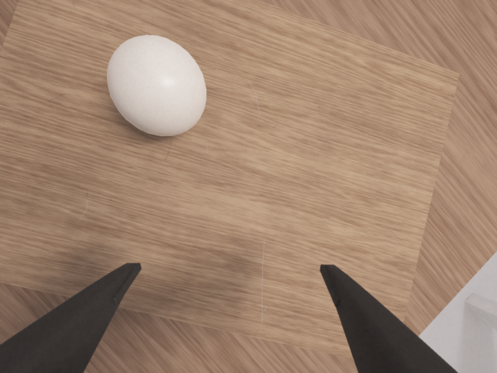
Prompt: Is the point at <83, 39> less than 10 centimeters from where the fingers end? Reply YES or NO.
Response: NO

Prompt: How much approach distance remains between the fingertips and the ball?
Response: about 4.1 centimeters

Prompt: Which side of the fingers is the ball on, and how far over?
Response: 4.2 centimeters to the left

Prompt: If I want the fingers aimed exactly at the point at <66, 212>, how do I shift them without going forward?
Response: 13.7 centimeters to the left and 0.2 centimeters up

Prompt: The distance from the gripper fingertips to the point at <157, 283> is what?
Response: about 9.6 centimeters

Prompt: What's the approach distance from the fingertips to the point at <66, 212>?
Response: about 5.7 centimeters

